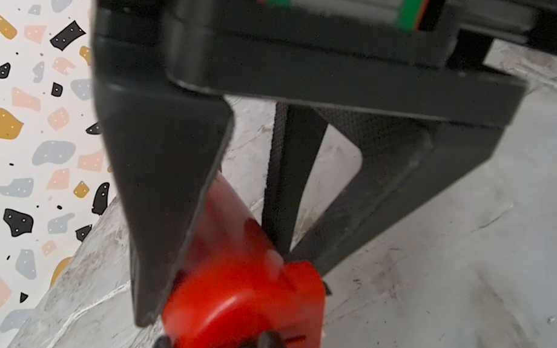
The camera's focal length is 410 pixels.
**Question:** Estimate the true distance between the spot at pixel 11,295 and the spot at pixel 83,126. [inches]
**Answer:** It comes to 9.2 in.

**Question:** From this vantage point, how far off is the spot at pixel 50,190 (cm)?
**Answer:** Estimated at 54.7 cm.

